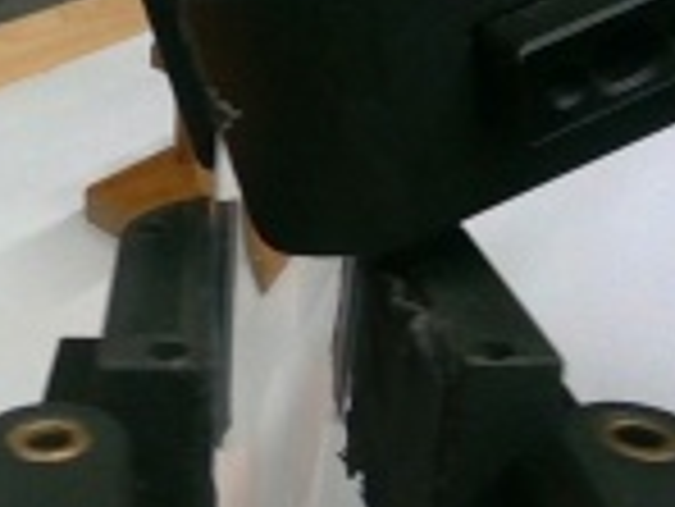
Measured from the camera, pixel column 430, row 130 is 7.7 centimeters away.
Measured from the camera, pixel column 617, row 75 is 7.9 centimeters away.
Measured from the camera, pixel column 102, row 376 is 7.4 centimeters away.
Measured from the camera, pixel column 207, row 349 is 7.8 centimeters away.
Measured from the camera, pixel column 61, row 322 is 32.9 centimeters away.
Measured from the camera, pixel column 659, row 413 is 7.8 centimeters away.
